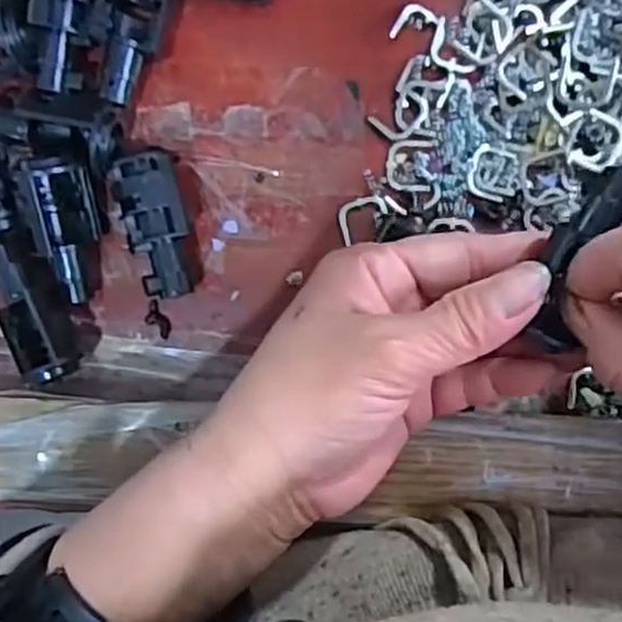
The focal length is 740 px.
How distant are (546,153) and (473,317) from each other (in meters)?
0.100

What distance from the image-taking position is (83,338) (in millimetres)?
287

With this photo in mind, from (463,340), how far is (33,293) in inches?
6.26

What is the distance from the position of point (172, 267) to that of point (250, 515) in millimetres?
106

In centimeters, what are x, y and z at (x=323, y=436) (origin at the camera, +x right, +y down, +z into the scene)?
(0.3, 3.5, 19.8)

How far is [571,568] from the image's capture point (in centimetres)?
23.2

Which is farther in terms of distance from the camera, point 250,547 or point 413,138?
point 413,138

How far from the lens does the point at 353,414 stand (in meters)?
0.199

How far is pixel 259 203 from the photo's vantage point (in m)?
0.290

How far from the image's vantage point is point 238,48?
0.291 metres

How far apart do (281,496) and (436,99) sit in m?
0.160

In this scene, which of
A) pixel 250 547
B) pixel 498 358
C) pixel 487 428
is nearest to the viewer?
pixel 250 547

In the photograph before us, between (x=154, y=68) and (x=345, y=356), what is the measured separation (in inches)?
6.09

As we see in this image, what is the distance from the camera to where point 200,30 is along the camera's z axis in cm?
29.3

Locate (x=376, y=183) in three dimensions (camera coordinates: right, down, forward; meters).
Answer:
(0.024, -0.046, 0.286)

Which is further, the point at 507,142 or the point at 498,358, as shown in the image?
the point at 507,142

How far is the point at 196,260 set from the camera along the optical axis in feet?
0.956

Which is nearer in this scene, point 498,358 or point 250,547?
point 250,547

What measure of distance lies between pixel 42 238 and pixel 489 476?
7.37 inches

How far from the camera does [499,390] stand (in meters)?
0.237

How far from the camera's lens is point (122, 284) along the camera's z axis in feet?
0.965

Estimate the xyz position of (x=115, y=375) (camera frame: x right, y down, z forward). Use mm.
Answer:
(-79, 28, 296)

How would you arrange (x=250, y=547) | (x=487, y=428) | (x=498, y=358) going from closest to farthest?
(x=250, y=547) → (x=498, y=358) → (x=487, y=428)
